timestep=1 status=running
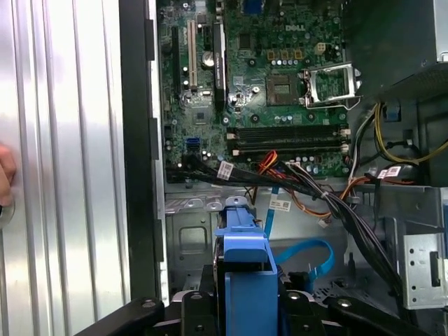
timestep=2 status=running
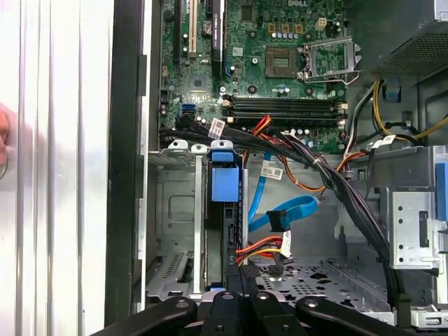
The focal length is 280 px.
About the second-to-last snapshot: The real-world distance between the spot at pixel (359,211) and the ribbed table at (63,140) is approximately 392 mm.
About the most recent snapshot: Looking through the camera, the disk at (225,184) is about 217 mm away.
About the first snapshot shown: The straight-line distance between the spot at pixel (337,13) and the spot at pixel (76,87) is 370 mm.
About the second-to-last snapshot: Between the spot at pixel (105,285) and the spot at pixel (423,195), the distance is 384 mm.
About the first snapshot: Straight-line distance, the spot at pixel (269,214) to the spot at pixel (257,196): 51 mm.
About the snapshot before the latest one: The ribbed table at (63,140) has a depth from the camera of 372 mm.
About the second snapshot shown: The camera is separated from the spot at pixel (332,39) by 351 mm.
